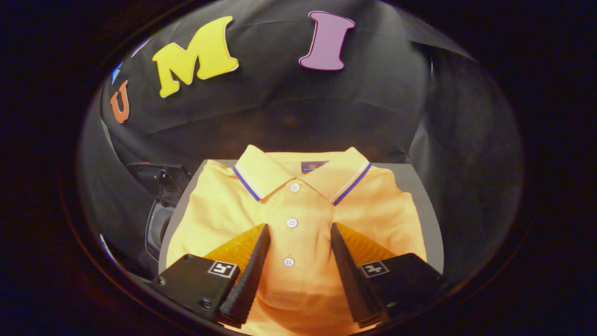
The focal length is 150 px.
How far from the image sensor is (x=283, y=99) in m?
0.454

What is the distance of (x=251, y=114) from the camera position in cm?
48.8

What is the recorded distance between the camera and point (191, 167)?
68.9 centimetres

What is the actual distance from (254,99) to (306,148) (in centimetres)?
32.2

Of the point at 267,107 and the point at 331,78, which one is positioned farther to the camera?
the point at 267,107

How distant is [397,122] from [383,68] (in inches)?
9.02

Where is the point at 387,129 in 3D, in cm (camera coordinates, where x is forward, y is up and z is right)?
(47.1, 16.8, 31.0)

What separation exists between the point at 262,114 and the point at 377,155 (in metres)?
0.488

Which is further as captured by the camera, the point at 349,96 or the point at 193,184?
the point at 349,96

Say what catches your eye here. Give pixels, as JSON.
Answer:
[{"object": "folded yellow polo shirt", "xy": [298, 205]}, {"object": "grey board", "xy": [426, 219]}]

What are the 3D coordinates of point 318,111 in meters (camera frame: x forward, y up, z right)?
(0.496, 0.239, 0.057)

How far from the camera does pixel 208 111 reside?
0.433 meters

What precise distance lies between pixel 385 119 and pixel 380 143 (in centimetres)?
11.6

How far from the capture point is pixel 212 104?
1.358 feet

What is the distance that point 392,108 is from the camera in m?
0.401

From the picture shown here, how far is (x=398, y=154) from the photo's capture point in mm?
527

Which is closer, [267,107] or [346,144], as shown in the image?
[267,107]

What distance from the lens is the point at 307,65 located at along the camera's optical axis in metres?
0.346
